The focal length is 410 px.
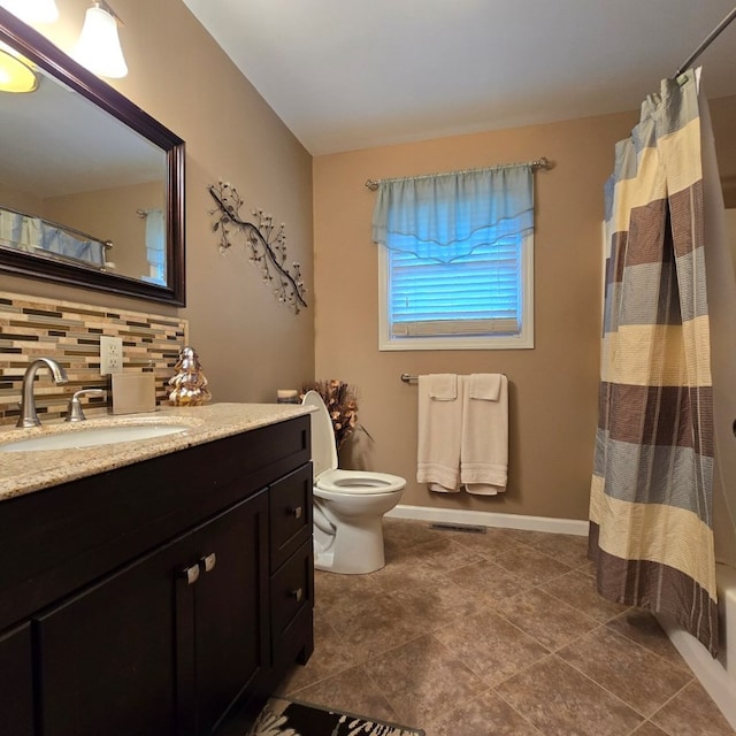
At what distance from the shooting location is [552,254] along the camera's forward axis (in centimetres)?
239

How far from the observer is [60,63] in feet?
3.51

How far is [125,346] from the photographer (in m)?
1.29

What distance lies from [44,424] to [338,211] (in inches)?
84.5

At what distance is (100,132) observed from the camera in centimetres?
121

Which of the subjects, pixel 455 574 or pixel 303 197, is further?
pixel 303 197

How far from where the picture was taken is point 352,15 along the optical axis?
165 cm

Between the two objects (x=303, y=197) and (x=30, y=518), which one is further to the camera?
(x=303, y=197)

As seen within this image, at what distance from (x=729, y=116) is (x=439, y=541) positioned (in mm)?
2710

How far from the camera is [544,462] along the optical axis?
7.96 ft

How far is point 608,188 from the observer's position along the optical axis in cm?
210

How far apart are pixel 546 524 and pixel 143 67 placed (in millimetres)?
2816

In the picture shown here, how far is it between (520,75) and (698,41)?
72 cm

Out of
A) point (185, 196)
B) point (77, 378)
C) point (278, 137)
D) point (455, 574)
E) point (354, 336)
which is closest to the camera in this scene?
point (77, 378)

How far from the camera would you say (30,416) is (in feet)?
3.10

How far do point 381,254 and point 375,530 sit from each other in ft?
5.37

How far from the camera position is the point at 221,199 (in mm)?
1753

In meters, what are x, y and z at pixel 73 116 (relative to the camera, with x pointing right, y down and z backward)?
(-0.80, -0.68, -1.13)

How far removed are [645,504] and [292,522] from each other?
1.18 m

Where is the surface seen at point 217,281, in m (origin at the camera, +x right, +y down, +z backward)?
(-0.63, -0.37, -1.75)

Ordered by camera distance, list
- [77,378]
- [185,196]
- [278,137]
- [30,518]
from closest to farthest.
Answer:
[30,518]
[77,378]
[185,196]
[278,137]

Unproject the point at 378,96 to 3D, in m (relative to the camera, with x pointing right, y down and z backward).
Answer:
(0.06, -1.41, -2.14)

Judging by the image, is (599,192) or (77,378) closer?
(77,378)
